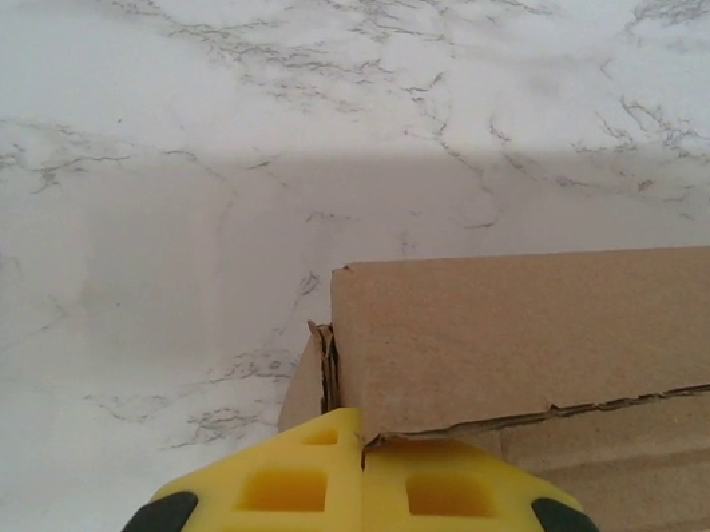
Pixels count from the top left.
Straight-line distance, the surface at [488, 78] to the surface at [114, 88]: 221 millimeters.
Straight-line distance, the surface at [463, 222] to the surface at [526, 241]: 39 millimeters.
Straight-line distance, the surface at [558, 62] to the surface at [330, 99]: 159 millimeters.
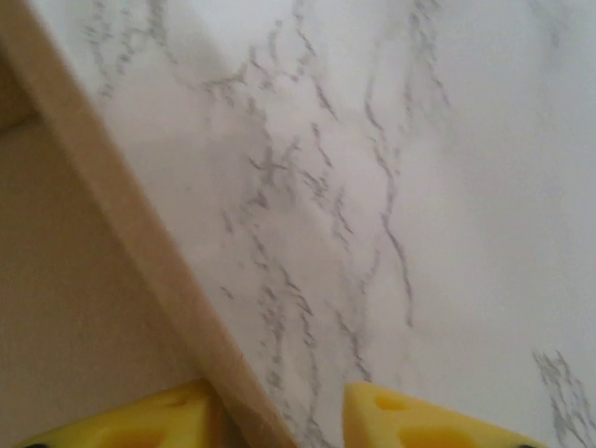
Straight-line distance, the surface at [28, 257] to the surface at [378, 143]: 113 millimeters.
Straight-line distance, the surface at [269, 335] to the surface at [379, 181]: 63 millimeters.
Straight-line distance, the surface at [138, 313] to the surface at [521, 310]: 127 millimeters.
